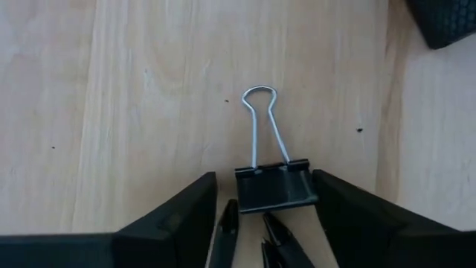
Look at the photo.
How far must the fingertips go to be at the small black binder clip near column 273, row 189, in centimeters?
1.0

